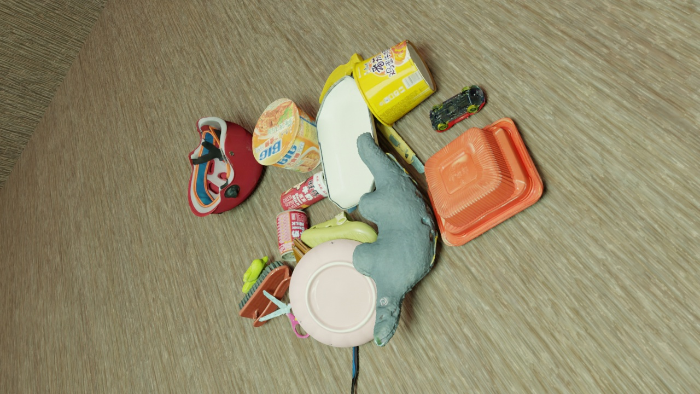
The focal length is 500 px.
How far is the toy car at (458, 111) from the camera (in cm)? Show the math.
Edges: (431, 123), (485, 92)
Real span parallel to the image plane ~ 10.9 cm
Span in pixels = sqrt((485 - 431)**2 + (123 - 92)**2) = 62 px
Depth = focal length * real span / span in pixels = 500 * 10.9 / 62 = 87.9 cm
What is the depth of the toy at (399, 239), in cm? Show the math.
Edges: (384, 152), (378, 346)
Real span parallel to the image plane ~ 32.1 cm
Span in pixels = sqrt((384 - 378)**2 + (346 - 152)**2) = 194 px
Depth = focal length * real span / span in pixels = 500 * 32.1 / 194 = 82.7 cm
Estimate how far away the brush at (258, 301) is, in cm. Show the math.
Edges: (287, 265), (248, 318)
Real span parallel to the image plane ~ 14.1 cm
Span in pixels = sqrt((287 - 248)**2 + (318 - 265)**2) = 66 px
Depth = focal length * real span / span in pixels = 500 * 14.1 / 66 = 106.8 cm
